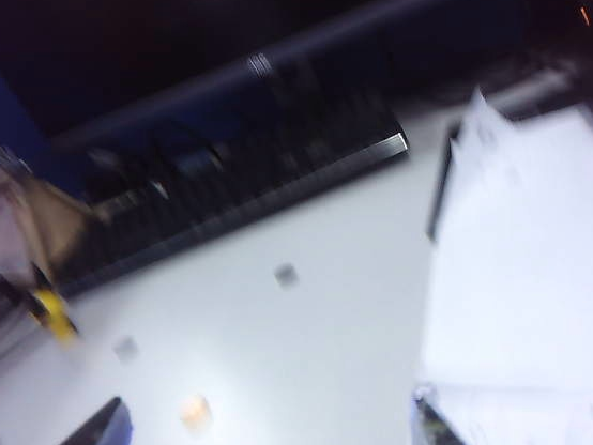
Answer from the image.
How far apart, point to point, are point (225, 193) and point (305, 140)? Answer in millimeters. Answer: 110 millimeters.
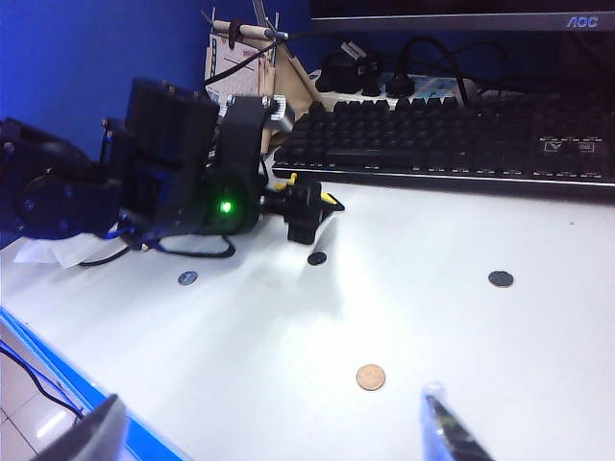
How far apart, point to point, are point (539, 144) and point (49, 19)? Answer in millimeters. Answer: 564 millimeters.
